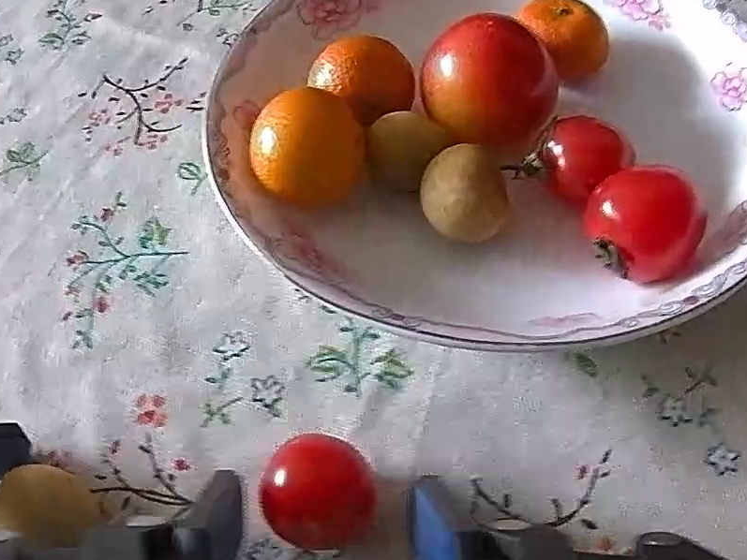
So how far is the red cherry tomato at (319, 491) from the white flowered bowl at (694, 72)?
187 mm

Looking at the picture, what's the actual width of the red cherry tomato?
24 mm

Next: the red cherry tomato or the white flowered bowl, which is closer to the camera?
the red cherry tomato

